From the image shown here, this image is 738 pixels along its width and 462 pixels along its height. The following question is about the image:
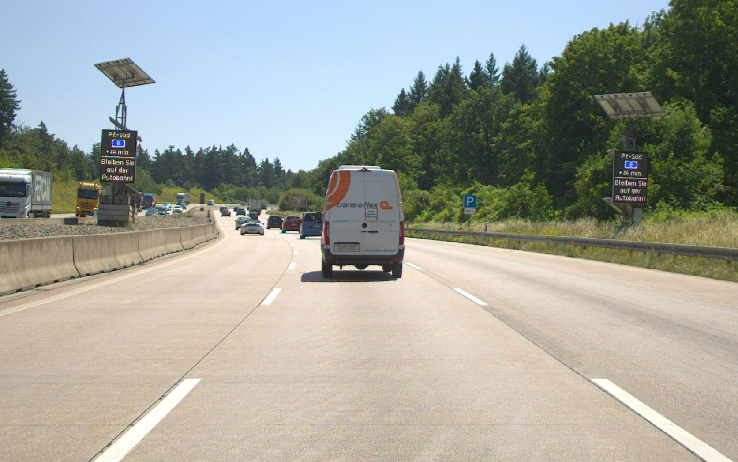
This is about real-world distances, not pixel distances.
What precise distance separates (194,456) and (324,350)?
7.59m

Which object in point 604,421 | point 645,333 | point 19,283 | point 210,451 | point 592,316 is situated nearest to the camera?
point 210,451

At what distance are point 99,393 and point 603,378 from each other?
4731mm

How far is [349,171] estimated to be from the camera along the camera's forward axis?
114 ft

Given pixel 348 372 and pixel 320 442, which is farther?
pixel 348 372

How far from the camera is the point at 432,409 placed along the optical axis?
1207 cm

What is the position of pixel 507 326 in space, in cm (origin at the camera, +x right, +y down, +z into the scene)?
(193, 131, 2103)

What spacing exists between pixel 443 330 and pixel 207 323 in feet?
11.4

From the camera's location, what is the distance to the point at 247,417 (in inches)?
449

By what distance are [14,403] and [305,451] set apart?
3534mm

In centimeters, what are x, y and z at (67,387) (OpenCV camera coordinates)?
(-269, 139, 1349)

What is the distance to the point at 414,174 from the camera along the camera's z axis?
34.9 metres

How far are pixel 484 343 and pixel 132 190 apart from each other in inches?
1707

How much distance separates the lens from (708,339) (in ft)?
61.6

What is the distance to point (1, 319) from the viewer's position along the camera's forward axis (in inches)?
877

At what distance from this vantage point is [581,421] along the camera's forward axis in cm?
1128

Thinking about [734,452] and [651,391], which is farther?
[651,391]

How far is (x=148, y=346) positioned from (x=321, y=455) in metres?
8.46

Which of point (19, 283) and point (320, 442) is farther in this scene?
point (19, 283)

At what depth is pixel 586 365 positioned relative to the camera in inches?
612

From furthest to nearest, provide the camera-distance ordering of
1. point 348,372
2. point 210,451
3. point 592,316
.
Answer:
1. point 592,316
2. point 348,372
3. point 210,451

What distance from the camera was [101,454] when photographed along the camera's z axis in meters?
9.67

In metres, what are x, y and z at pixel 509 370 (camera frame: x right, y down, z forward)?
(1.40, 1.38, 15.00)
